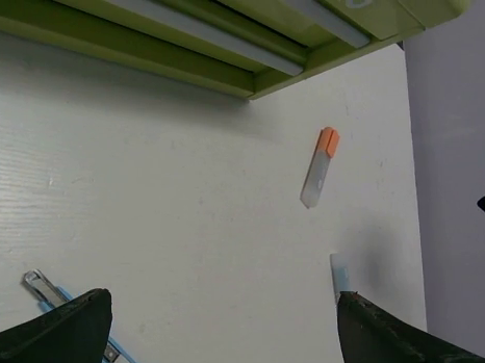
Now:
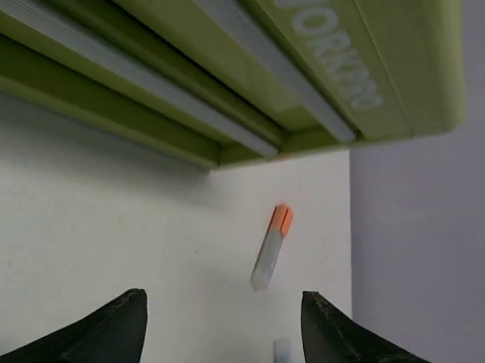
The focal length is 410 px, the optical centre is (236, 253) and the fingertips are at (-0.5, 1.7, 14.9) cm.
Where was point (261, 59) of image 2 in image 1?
out of view
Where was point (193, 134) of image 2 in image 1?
[227, 67]
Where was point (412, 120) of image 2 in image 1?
[413, 11]
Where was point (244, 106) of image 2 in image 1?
[267, 33]
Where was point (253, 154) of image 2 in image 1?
[282, 76]
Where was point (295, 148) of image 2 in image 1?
[317, 62]
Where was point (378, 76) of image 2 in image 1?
out of view
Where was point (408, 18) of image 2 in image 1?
out of view
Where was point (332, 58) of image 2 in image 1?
out of view
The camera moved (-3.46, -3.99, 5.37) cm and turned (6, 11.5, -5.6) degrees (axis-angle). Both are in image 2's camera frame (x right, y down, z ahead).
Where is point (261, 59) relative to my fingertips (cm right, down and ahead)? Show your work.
Same point in image 1: out of view, so can't triangulate
Estimated depth ≈ 18.2 cm
Right of the camera = (x - centre x) · depth / focal length = (261 - 236) · 18.2 / 410 = 1.1 cm
Down from the camera = (y - centre y) · depth / focal length = (59 - 253) · 18.2 / 410 = -8.6 cm
Offset = (right, down, depth) - fingertips = (1.1, -8.6, 18.2) - (-0.5, 1.7, 14.9) = (1.6, -10.3, 3.3) cm
Between the fingers? no
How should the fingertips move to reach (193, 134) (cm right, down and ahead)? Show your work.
Same point in image 1: (227, 67)
Lens distortion: small
Corrected for the turn = (227, 67) rotated by (-6, -11.5, 5.6) degrees = (161, 110)
Shift in x = 161 - 193 = -32 px
Pixels from centre = 161 - 236 = -75 px
Depth = (focal length · move right - pixels from centre · move ahead) / shift = (410 · (-3.46) - (-75) · 5.37) / (-32) = (-1418.6 - (-402.75)) / (-32) = -1015.85 / (-32) = 31.7 cm
Right of the camera = (x - centre x) · depth / focal length = (193 - 236) · 31.7 / 410 = -3.3 cm
Down from the camera = (y - centre y) · depth / focal length = (134 - 253) · 31.7 / 410 = -9.2 cm
Offset = (right, down, depth) - fingertips = (-3.3, -9.2, 31.7) - (-0.5, 1.7, 14.9) = (-2.8, -10.9, 16.8) cm
Between the fingers? no
